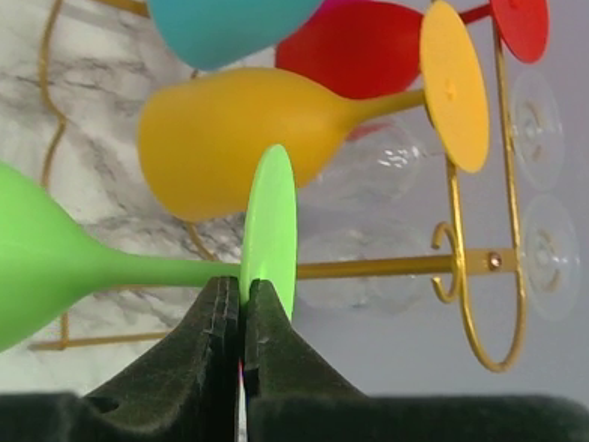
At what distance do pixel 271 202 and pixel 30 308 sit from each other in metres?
0.075

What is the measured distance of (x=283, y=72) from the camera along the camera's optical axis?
29.4 cm

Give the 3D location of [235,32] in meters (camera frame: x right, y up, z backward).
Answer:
(-0.034, 0.106, -0.328)

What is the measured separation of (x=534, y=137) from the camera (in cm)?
34.2

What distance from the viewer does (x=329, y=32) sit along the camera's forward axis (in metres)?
0.408

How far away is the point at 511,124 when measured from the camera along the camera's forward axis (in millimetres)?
330

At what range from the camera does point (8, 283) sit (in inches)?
6.24

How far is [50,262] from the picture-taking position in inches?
6.39

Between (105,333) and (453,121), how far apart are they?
36.6 centimetres

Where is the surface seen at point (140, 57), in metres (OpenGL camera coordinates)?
(-0.146, 0.154, -0.549)

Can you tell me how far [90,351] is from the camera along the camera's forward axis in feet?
1.599

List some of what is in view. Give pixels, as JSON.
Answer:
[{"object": "wine glass rack", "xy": [472, 257]}]

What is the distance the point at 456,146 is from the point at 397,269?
76 millimetres

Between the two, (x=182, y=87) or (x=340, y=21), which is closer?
(x=182, y=87)

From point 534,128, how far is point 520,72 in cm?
3.3

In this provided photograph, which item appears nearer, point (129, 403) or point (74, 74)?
point (129, 403)

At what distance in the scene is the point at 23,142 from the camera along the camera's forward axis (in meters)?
0.459
